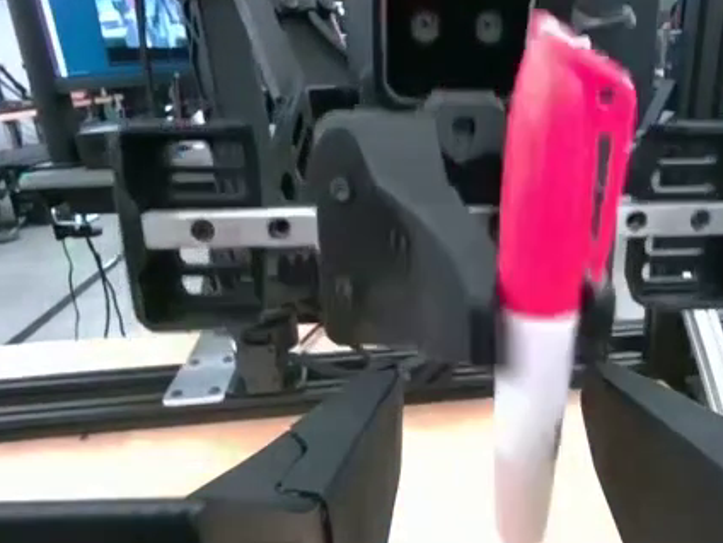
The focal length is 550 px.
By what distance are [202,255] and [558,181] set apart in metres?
0.121

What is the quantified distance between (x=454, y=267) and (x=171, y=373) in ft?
1.589

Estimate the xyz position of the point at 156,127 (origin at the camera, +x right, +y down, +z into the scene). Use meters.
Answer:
(-0.052, -0.037, 0.150)

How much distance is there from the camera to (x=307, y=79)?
1.014 feet

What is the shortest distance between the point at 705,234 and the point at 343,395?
0.438ft

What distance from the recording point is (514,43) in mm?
161

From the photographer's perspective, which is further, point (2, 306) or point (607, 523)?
point (2, 306)

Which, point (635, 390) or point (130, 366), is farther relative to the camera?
point (130, 366)

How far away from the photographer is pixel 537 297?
7.3 cm

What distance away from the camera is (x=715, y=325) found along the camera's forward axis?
16.44 inches

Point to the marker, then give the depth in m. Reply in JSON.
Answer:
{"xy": [558, 190], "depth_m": 0.065}

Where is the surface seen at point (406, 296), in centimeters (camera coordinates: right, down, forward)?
(1.0, 0.5, 11.5)

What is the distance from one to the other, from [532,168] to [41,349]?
0.673m

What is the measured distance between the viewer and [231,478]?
65 millimetres

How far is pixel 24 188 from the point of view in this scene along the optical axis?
855 mm

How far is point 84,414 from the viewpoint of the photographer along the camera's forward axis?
0.483 meters

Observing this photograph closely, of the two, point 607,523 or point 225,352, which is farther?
point 225,352

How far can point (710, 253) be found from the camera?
161mm
